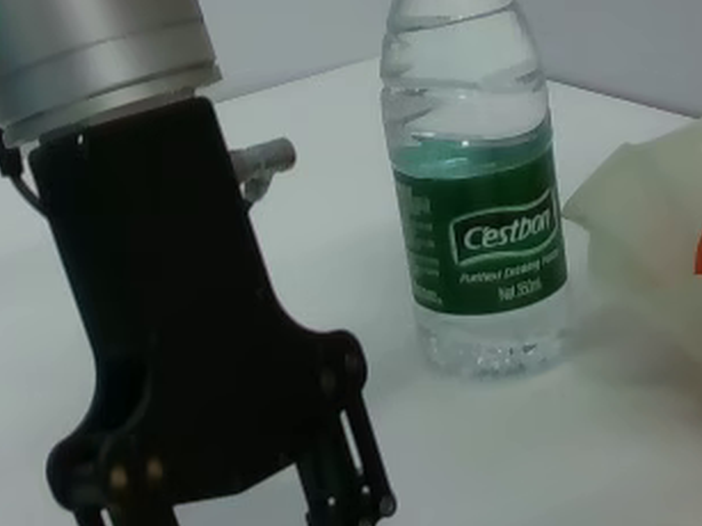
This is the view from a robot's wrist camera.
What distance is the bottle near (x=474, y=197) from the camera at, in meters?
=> 0.485 m
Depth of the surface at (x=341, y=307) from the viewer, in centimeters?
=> 60.8 cm
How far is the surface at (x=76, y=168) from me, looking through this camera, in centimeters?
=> 31.2 cm
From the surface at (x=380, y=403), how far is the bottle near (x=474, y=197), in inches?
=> 3.5 in
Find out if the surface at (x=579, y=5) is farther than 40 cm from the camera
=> yes
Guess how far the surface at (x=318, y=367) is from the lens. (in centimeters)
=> 34.5 cm
